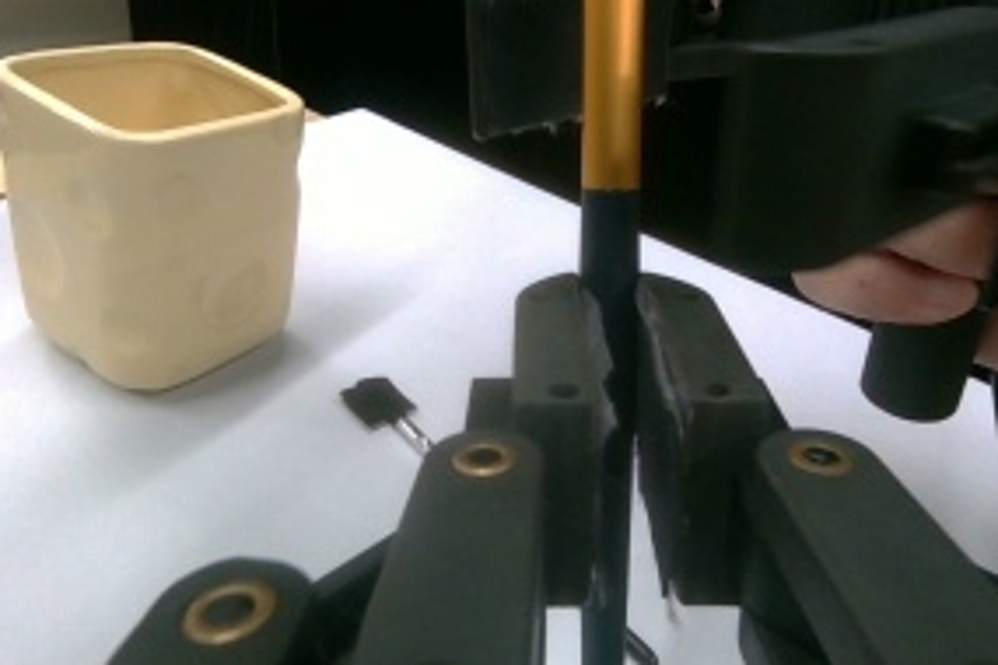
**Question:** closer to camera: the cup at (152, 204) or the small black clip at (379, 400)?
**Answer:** cup

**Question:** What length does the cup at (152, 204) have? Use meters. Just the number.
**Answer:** 0.138

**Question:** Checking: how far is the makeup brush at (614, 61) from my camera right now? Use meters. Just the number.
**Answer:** 0.086

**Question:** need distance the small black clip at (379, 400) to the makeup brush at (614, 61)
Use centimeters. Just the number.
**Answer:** 25.5

